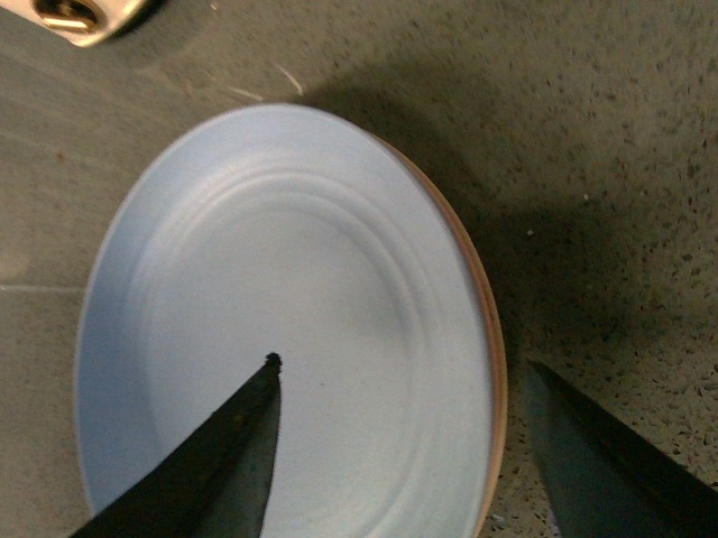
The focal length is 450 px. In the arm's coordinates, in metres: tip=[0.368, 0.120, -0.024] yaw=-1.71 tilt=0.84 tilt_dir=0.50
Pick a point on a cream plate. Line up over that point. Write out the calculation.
Cream plate: pixel (277, 232)
Spot straight below the gripper: (470, 361)
Gap right in the picture: about -0.094 m
Gap up in the picture: about 0.053 m
Picture right, in the arm's axes = (cos(yaw), sin(yaw)) = (cos(-1.71), sin(-1.71)) = (-0.139, -0.990)
Picture up, in the arm's axes = (-sin(yaw), cos(yaw)) = (0.990, -0.139)
Move = gap right * picture right + gap up * picture up = -0.094 * (-0.139, -0.990) + 0.053 * (0.990, -0.139) = (0.066, 0.086) m
Target = tip + move = (0.368, 0.120) + (0.066, 0.086) = (0.434, 0.206) m
Distance to move = sqrt(0.066^2 + 0.086^2) = 0.108 m
Already lined up (within 0.02 m)? 0.108 >= 0.02, so no
